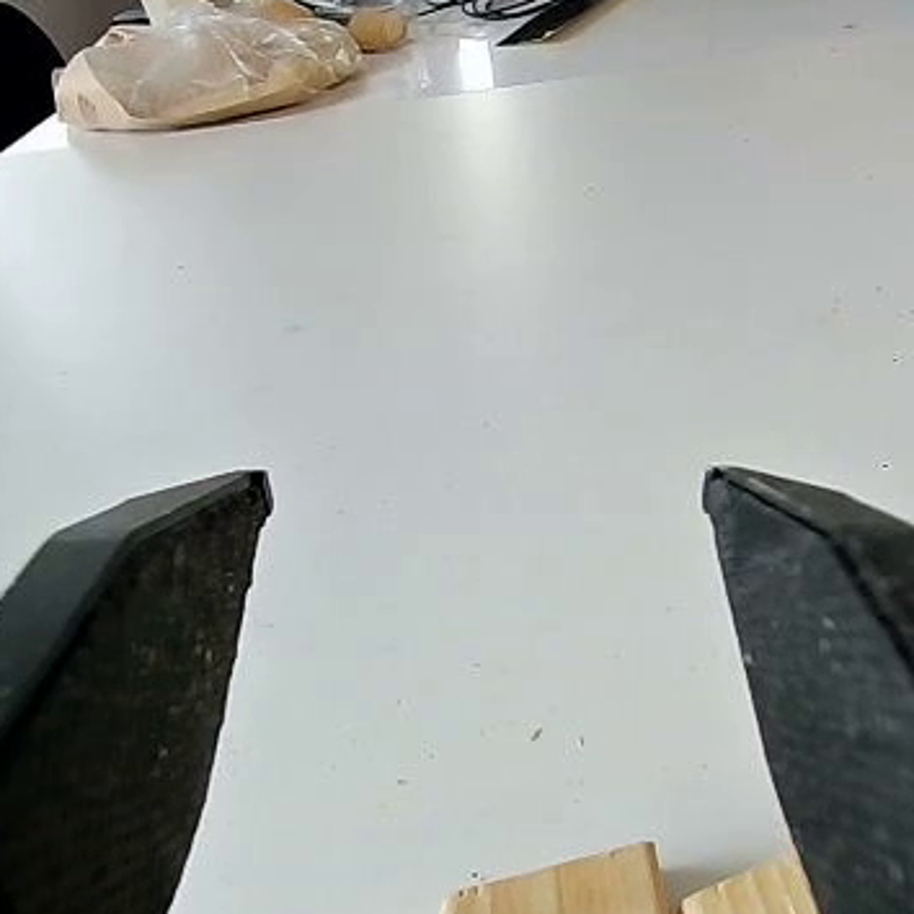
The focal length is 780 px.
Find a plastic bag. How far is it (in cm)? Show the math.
Pixel: (213, 65)
Edge pixels: (56, 92), (350, 33)
Span in pixels = sqrt((350 - 56)^2 + (92 - 33)^2) = 300 px
Real span ≈ 23.6 cm
Depth = focal length * real span / span in pixels = 780 * 23.6 / 300 = 61.4 cm
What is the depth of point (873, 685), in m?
0.062
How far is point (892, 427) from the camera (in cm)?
23.4
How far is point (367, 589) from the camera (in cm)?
21.2
